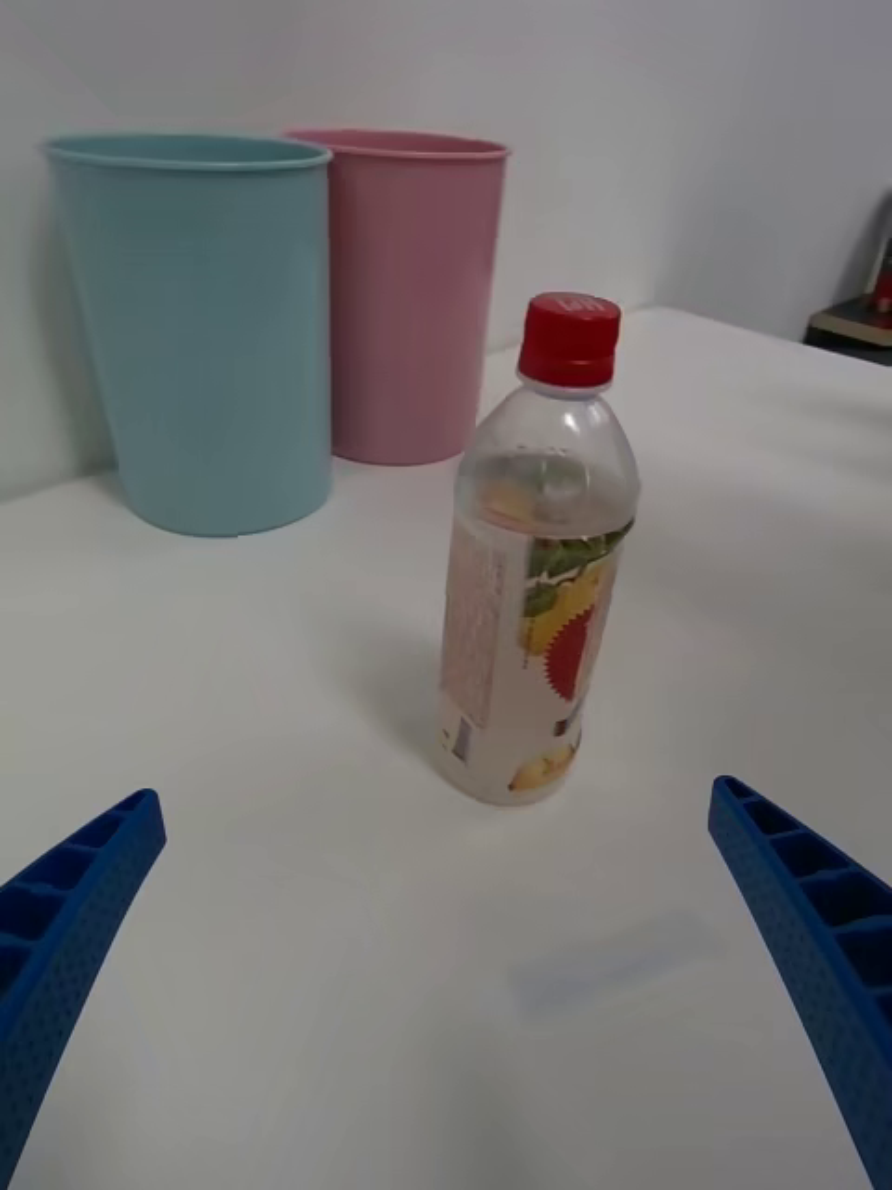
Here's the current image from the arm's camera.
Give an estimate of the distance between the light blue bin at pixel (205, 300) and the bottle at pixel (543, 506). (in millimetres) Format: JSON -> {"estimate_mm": 269}
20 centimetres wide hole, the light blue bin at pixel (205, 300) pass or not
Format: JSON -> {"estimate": true}
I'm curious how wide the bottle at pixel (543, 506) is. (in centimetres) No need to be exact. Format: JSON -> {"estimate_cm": 6}
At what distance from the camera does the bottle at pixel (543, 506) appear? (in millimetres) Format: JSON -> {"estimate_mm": 243}
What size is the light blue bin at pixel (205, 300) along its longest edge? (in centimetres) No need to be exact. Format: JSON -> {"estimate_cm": 26}
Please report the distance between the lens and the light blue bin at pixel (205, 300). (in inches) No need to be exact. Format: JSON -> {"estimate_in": 16}
